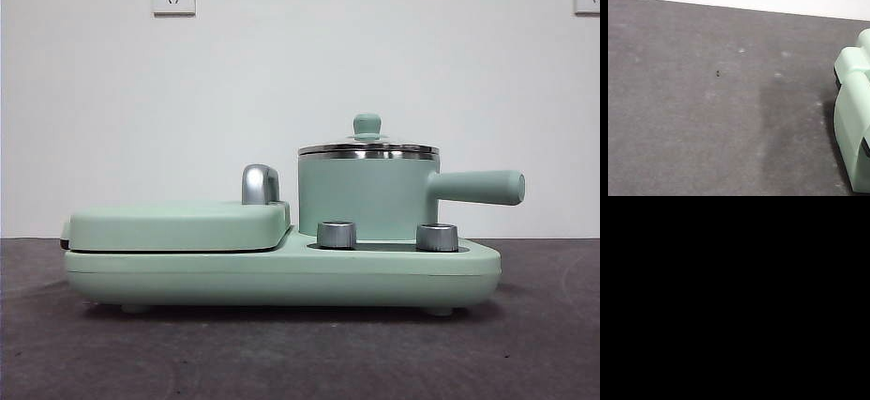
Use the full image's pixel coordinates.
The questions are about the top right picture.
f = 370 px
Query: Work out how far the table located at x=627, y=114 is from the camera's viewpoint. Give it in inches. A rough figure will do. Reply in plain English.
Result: Its depth is about 15in.
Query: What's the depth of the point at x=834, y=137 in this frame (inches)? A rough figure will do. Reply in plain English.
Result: I'd estimate 14in.
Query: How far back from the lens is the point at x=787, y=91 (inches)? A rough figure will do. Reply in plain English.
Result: It's about 17in away.
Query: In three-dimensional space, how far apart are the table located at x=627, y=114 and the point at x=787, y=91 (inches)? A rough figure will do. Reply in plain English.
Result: Best guess: 7in.
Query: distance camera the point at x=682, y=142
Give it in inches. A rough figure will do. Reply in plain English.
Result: It's roughly 13in from the lens.
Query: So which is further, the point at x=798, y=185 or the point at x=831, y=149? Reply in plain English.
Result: the point at x=831, y=149
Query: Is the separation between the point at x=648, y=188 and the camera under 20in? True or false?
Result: True.
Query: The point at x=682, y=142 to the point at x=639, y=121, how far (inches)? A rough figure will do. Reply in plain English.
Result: They're about 2in apart.
